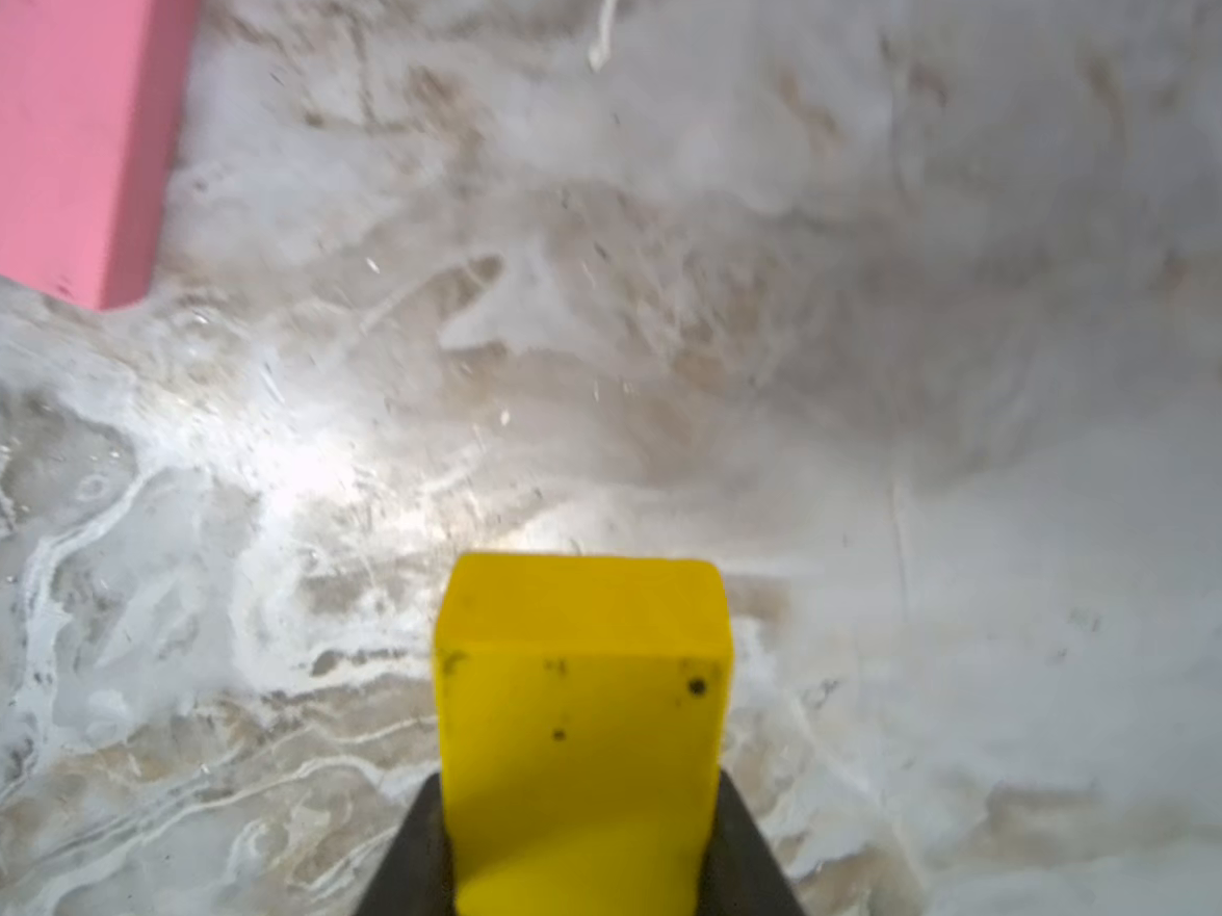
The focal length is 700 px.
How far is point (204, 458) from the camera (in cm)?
15.9
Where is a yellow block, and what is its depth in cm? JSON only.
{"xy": [581, 651], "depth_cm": 7.0}
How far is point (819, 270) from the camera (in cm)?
14.0
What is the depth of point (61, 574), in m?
0.170
